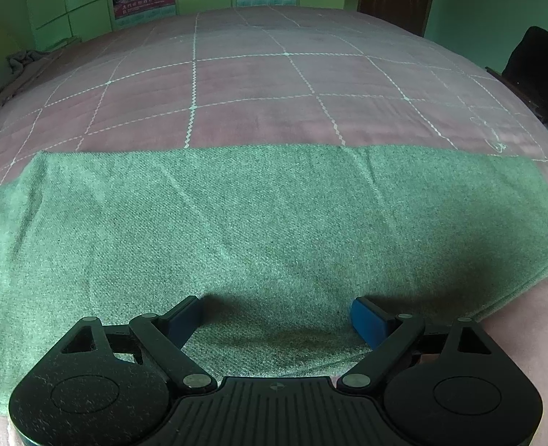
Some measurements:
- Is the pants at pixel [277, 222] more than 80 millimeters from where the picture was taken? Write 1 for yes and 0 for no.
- 1
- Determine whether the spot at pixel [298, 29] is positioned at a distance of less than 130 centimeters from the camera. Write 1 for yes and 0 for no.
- 1
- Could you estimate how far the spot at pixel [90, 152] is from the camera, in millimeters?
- 223 millimeters
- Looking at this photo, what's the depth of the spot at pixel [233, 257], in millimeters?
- 162 millimeters
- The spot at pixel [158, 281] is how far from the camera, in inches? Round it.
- 6 inches
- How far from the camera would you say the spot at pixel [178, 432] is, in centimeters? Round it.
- 4 centimeters
